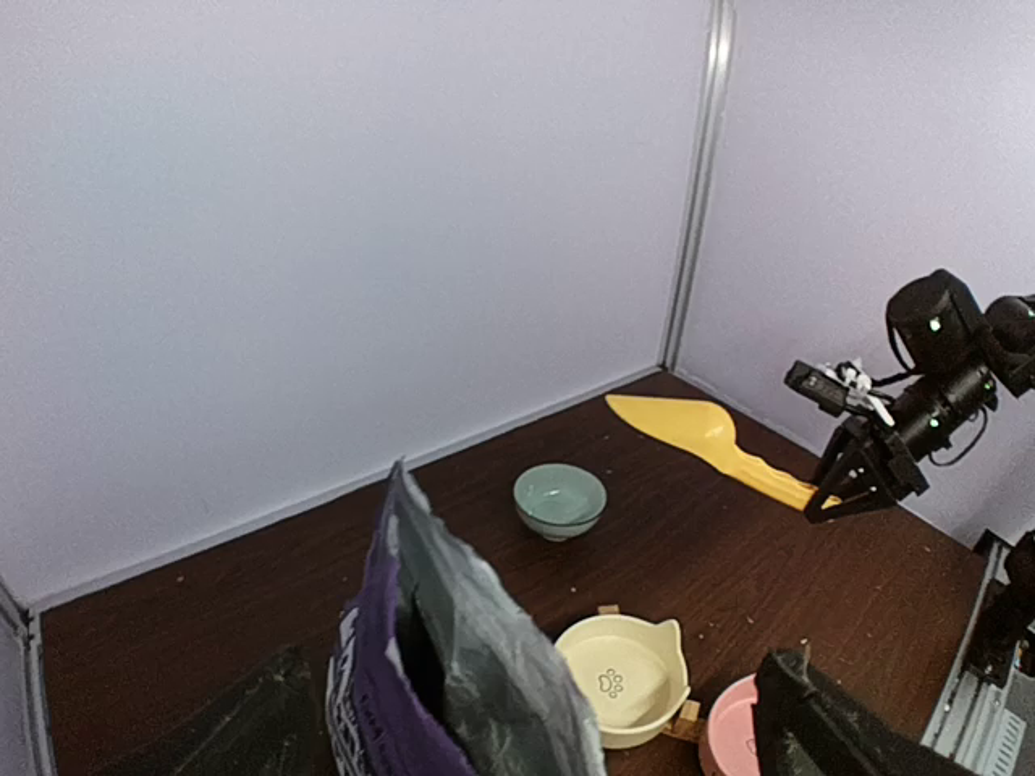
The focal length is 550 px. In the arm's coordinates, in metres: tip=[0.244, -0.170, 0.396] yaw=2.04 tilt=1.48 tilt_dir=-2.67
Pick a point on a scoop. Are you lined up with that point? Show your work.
Scoop: pixel (696, 427)
Where the gripper would land if lowered vertically: below the image
Offset right in the image ≈ 0.126 m
Offset up in the image ≈ 0.294 m
Image right, in the arm's axes = (cos(yaw), sin(yaw)) = (cos(2.04), sin(2.04)) = (-0.452, 0.892)
Image up, in the arm's axes = (-sin(yaw), cos(yaw)) = (-0.892, -0.452)
Move = offset right × image right + offset up × image up = 0.126 × (-0.452, 0.892) + 0.294 × (-0.892, -0.452) = (-0.319, -0.020) m
Goal = tip + move = (0.244, -0.170) + (-0.319, -0.020) = (-0.075, -0.190) m
Length of the move = √((-0.319)² + (-0.020)²) = 0.320 m
Lined up (within 0.02 m)? 0.320 ≥ 0.02, so no
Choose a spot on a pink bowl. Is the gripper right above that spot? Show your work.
Pink bowl: pixel (728, 744)
Where the gripper would land if lowered vertically: below the image
Offset right in the image ≈ 0.185 m
Offset up in the image ≈ 0.144 m
Image right, in the arm's axes = (cos(yaw), sin(yaw)) = (cos(2.04), sin(2.04)) = (-0.452, 0.892)
Image up, in the arm's axes = (-sin(yaw), cos(yaw)) = (-0.892, -0.452)
Move = offset right × image right + offset up × image up = 0.185 × (-0.452, 0.892) + 0.144 × (-0.892, -0.452) = (-0.212, 0.100) m
Goal = tip + move = (0.244, -0.170) + (-0.212, 0.100) = (0.032, -0.070) m
Length of the move = √((-0.212)² + 0.100²) = 0.234 m
Lined up (within 0.02 m)? 0.234 ≥ 0.02, so no
